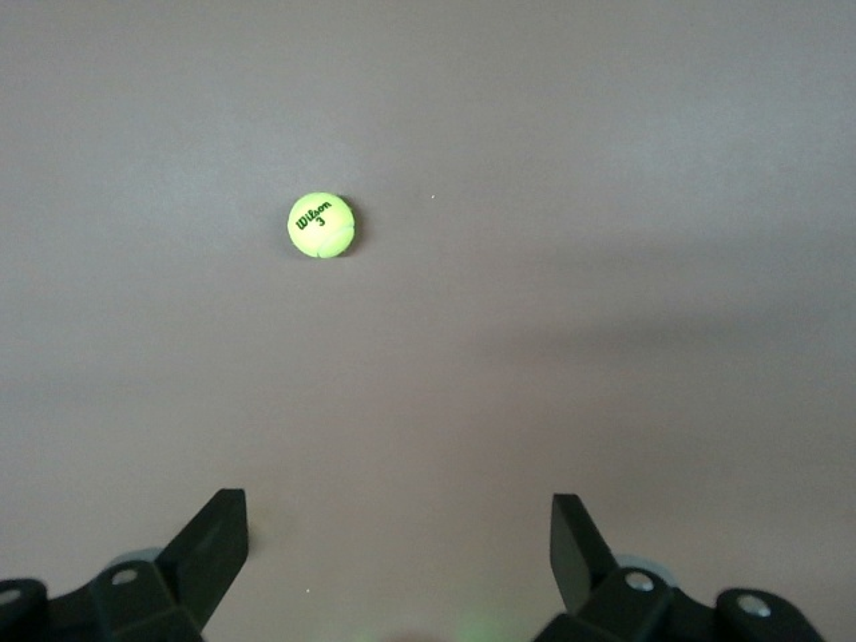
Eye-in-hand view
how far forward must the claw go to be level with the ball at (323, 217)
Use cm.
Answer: 37.0
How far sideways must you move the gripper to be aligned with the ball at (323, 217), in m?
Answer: 0.100 left
